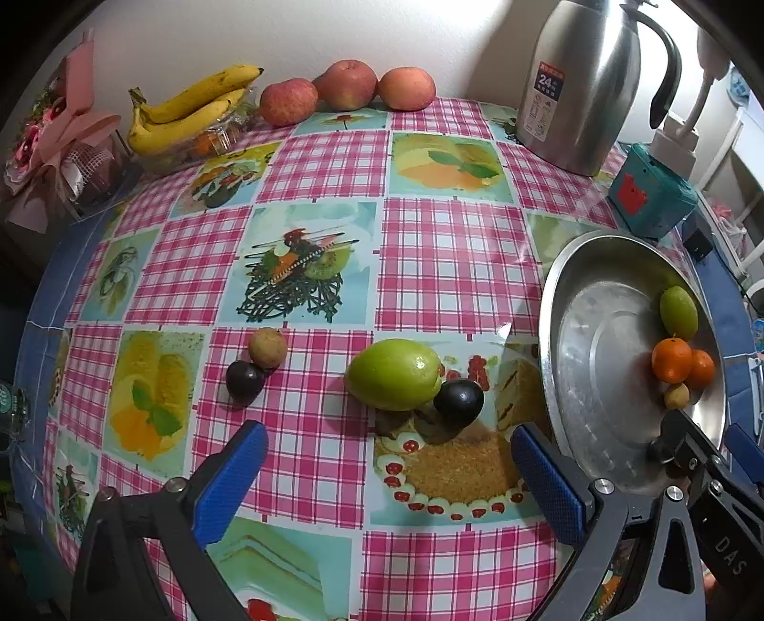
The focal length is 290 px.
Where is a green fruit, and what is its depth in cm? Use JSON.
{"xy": [394, 376], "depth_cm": 14.1}
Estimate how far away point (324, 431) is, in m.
0.164
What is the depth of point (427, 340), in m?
0.182
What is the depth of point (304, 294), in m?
0.197
